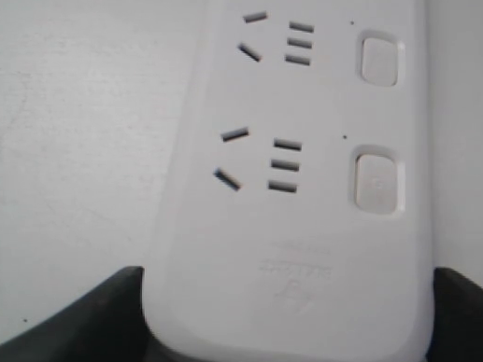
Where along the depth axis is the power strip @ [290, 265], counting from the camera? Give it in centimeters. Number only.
9.8
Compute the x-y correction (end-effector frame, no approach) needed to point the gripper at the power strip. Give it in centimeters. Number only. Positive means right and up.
-0.1, 2.4
